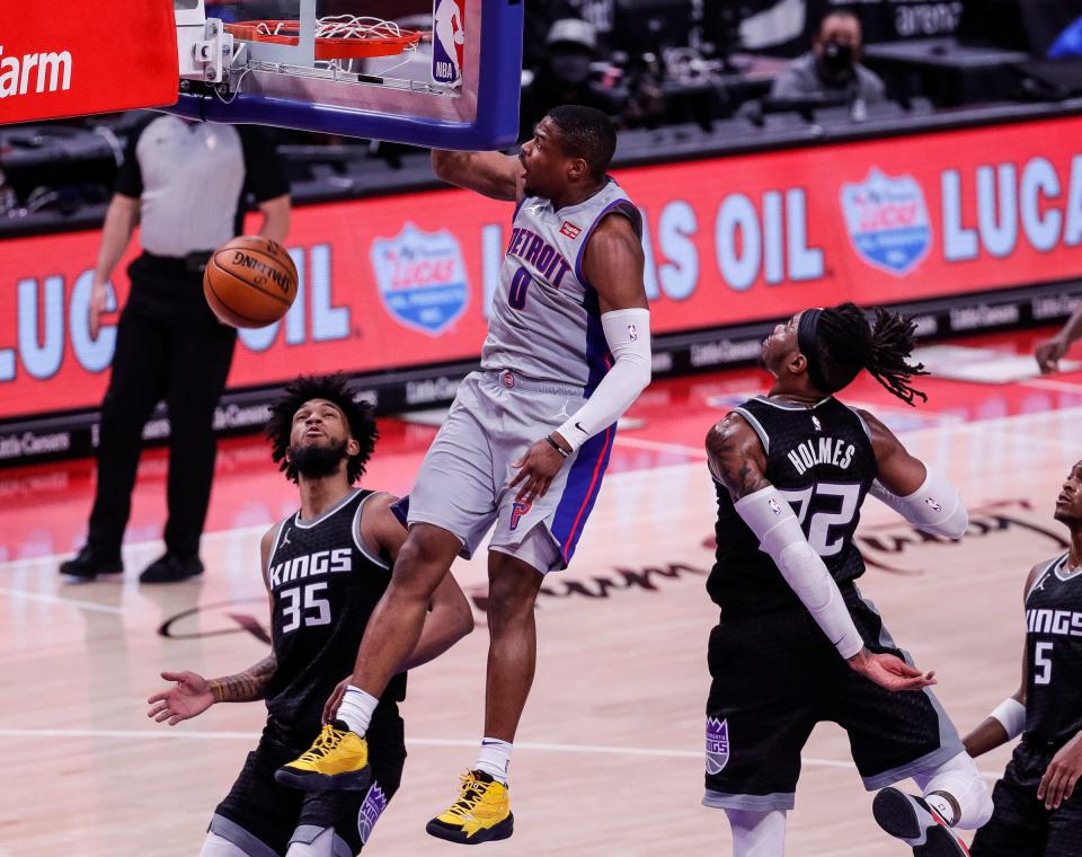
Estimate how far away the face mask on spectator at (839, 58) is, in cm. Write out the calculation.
Edge pixels: (834, 42), (834, 74)
Physical span ≈ 22.8 cm
Apparent span = 74 − 42 = 32 px
Focal length ≈ 4460 px
Depth = focal length × physical span / apparent span = 4460 × 22.8 / 32 = 3177.8 cm
